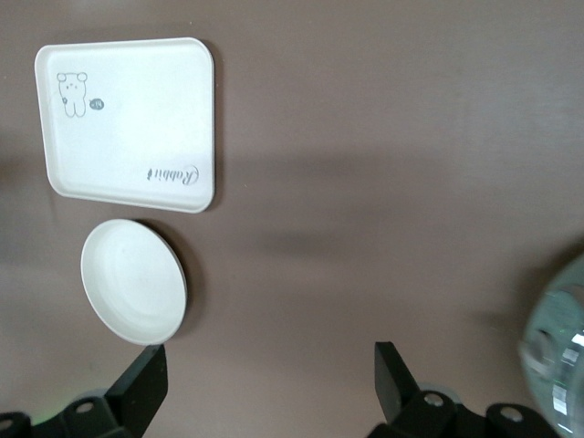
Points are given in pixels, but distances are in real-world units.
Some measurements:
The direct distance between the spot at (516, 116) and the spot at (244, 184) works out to 30.9 cm.
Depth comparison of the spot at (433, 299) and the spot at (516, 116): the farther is the spot at (433, 299).
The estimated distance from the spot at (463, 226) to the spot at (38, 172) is 65.0 cm.
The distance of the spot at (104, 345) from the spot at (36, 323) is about 17.2 cm.
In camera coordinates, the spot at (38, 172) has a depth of 58.6 cm.
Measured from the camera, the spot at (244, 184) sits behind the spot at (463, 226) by 8.0 cm.
